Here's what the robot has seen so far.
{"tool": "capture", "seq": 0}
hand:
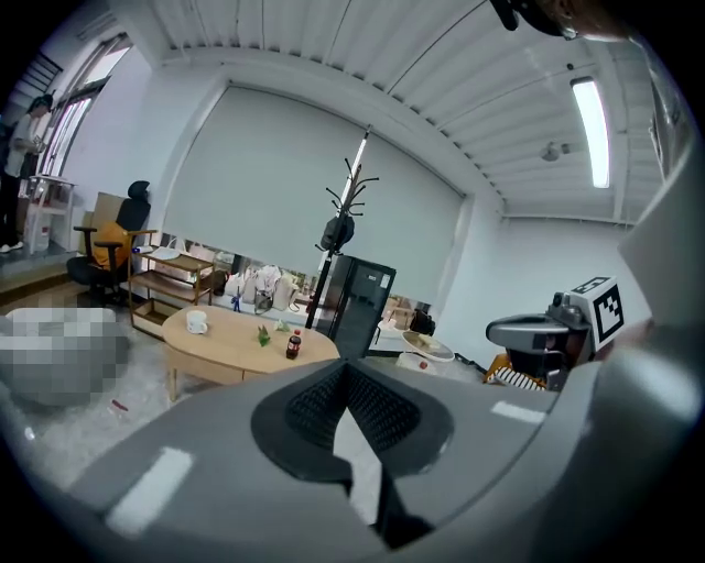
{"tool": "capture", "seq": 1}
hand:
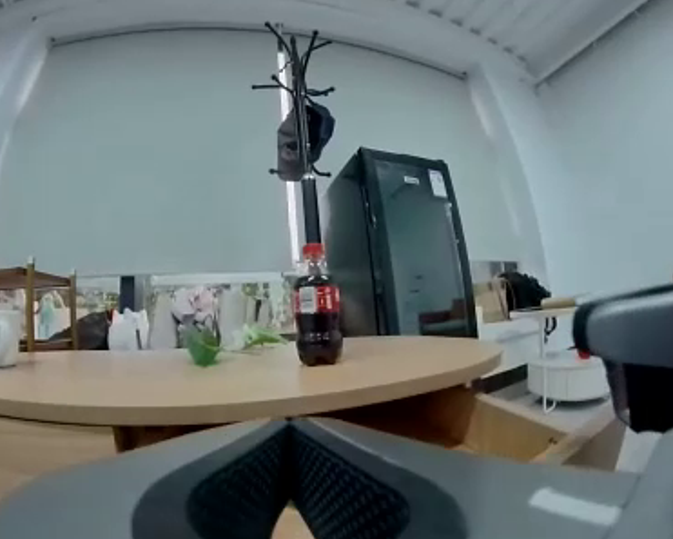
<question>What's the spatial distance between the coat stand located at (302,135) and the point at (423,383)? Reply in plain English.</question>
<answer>The straight-line distance between the coat stand located at (302,135) and the point at (423,383) is 91 cm.</answer>
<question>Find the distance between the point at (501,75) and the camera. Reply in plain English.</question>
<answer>The distance between the lens and the point at (501,75) is 224 cm.</answer>
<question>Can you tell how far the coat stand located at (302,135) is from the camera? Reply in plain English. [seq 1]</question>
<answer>From the lens, the coat stand located at (302,135) is about 92 cm away.</answer>
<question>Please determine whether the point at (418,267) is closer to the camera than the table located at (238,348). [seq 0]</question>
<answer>no</answer>
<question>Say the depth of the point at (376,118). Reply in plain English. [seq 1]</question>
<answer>The range from the camera to the point at (376,118) is 174 cm.</answer>
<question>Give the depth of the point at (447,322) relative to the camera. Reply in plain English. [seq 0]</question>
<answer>The range from the camera to the point at (447,322) is 225 cm.</answer>
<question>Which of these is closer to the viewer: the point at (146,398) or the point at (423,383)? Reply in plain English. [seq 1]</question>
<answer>In the comparison between the point at (146,398) and the point at (423,383), the closer to the camera is the point at (146,398).</answer>
